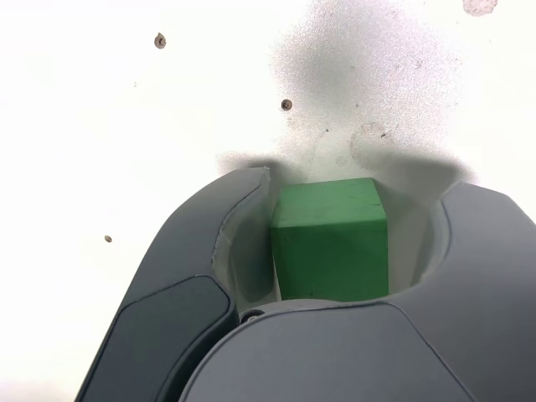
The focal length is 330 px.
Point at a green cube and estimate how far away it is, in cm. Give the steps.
Location: (331, 239)
Edge pixels: (272, 242), (387, 238)
Size in the image = sqrt((387 - 272)^2 + (242 - 238)^2) = 115 px
Physical size: about 3.9 cm
Distance from the camera = focal length * physical size / size in the image = 330 * 3.9 / 115 = 11.2 cm
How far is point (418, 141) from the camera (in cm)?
13.4
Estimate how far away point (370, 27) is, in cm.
12.1
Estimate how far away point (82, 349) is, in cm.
22.6
